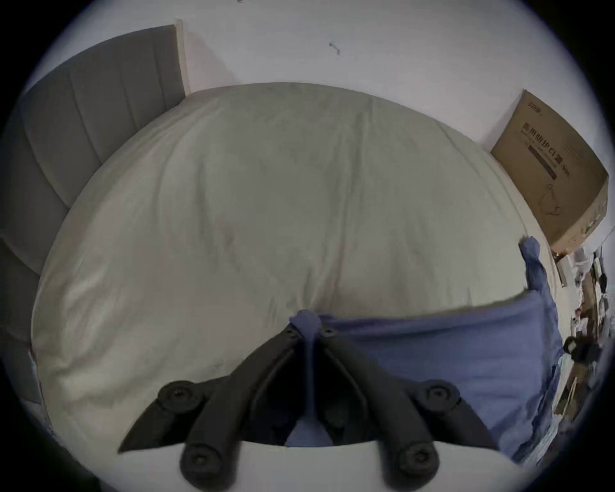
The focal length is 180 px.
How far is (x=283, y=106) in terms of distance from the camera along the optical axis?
0.318 meters

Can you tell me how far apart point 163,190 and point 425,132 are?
575mm

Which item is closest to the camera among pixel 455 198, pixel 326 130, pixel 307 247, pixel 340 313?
pixel 340 313

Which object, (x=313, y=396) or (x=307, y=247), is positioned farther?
(x=307, y=247)

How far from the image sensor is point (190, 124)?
27.0 cm

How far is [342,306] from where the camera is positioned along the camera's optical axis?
0.128 metres

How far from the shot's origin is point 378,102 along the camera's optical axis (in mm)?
440

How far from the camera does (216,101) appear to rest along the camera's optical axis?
14.02 inches

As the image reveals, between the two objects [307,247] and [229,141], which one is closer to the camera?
[307,247]

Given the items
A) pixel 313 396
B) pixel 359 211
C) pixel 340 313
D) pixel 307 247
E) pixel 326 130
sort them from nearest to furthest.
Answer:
pixel 313 396 → pixel 340 313 → pixel 307 247 → pixel 359 211 → pixel 326 130

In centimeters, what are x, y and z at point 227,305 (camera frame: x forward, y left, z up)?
(11.9, 5.8, -4.2)

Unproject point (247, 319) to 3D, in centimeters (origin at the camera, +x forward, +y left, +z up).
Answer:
(11.7, 4.2, -5.1)

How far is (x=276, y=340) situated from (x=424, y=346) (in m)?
0.143

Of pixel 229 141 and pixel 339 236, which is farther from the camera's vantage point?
pixel 229 141

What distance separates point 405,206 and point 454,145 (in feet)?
1.456

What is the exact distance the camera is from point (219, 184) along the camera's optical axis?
0.584ft

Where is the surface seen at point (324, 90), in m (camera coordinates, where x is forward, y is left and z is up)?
(0.448, -0.055, 0.510)

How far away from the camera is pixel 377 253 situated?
0.153m

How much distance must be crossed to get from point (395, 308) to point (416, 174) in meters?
0.210

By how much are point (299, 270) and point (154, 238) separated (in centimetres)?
14.7

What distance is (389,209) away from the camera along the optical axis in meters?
0.182

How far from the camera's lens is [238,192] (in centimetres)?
17.3

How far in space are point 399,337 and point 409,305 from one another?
3.2cm
